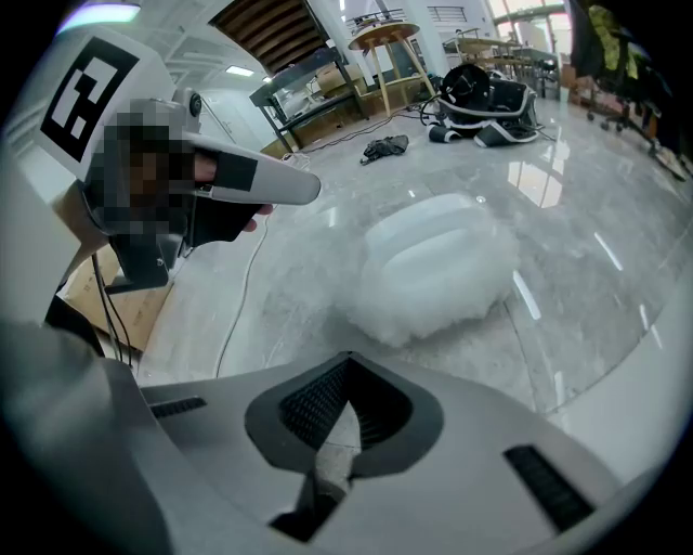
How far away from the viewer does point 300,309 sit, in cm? 21.6 cm
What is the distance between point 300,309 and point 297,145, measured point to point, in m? 2.468 m
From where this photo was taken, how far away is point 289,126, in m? 1.429 m
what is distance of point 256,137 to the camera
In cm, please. 242.0 cm
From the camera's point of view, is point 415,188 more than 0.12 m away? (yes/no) yes
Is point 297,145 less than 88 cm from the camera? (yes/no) no
